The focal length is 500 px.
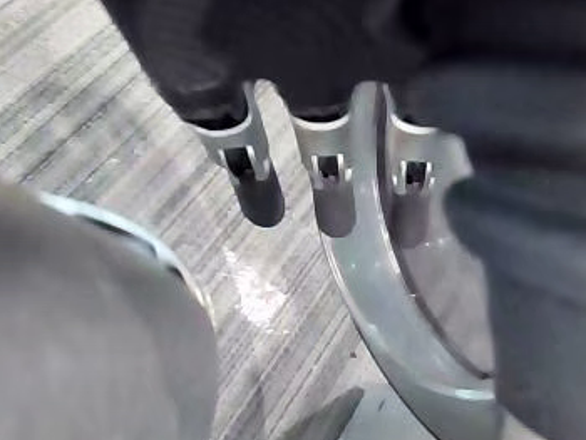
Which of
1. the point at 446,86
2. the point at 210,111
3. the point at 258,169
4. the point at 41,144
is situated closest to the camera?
the point at 446,86

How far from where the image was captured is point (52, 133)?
1.959ft

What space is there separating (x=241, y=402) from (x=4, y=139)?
368mm

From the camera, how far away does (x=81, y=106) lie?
61.3 cm

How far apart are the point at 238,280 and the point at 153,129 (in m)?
0.194

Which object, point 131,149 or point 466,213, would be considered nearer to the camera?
point 466,213

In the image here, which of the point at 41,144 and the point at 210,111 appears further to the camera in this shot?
the point at 41,144

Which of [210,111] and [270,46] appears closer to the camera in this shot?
[270,46]

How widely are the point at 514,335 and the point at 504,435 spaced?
0.067 ft

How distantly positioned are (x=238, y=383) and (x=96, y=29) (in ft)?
1.390

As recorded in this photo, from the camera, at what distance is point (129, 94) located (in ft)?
2.081

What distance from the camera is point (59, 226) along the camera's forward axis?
14.7cm

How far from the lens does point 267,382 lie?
61.9cm

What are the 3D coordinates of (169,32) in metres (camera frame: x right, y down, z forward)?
(-0.015, -0.024, 0.074)

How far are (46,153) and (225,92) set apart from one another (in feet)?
1.816

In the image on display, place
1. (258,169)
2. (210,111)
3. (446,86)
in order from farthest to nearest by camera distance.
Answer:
(258,169) > (210,111) > (446,86)

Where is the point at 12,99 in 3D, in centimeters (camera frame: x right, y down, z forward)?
(-27.7, -11.4, 59.2)

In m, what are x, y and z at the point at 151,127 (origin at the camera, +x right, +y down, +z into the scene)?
(-0.156, -0.099, 0.636)

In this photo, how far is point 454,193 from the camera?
0.064m

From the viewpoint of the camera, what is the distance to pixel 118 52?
25.16 inches

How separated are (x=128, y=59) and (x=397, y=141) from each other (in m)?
0.529

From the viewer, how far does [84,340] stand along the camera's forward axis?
0.166m

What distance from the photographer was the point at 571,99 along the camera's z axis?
47mm
